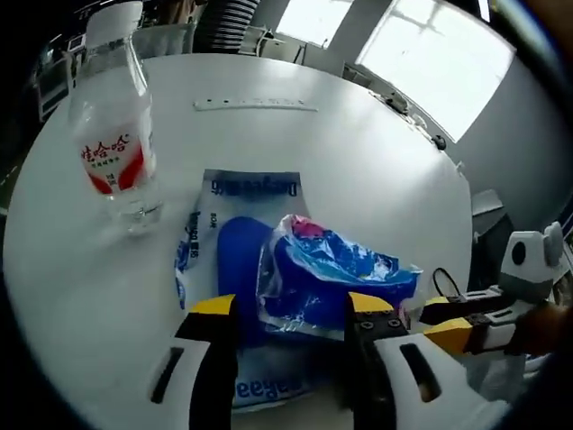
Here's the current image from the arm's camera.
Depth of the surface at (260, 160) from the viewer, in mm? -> 242 mm
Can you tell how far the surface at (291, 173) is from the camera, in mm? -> 194 mm
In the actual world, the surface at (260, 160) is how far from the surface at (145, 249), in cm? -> 17.6 cm
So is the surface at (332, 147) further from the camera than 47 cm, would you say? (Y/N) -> N
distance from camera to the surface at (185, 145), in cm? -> 21.3 cm
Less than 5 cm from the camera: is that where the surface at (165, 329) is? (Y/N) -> N
